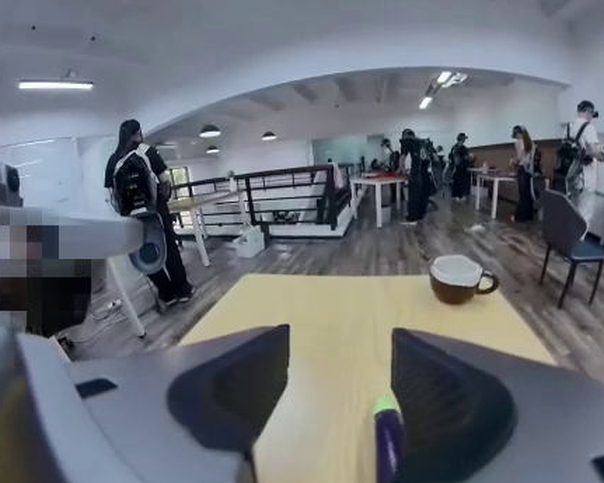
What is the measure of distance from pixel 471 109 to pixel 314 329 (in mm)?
6952

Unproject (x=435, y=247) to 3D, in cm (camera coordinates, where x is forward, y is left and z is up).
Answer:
(227.1, -162.0, -9.3)

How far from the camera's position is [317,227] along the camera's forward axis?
3.373 metres

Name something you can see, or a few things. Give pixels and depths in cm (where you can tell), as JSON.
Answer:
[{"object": "eggplant", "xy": [384, 447]}, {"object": "cup", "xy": [457, 277], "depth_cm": 32.6}, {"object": "dark chair", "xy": [565, 231]}]

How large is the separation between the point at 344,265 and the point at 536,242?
2698 mm

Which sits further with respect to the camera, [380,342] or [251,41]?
[251,41]

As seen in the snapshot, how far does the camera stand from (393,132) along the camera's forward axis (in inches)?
196.38

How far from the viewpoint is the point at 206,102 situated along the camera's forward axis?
3.000 m

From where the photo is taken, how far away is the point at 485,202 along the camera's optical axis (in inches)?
158.64

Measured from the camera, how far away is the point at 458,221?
3.006m

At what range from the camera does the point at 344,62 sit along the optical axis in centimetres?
216.9

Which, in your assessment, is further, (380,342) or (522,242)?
(522,242)

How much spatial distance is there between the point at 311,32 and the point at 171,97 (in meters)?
2.744

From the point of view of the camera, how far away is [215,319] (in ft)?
1.419

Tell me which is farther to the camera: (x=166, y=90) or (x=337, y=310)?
(x=166, y=90)

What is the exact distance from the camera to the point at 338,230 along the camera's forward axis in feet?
10.148

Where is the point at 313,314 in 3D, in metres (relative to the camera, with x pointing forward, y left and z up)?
(0.415, -0.020, -0.146)

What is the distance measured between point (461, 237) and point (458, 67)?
2320 millimetres
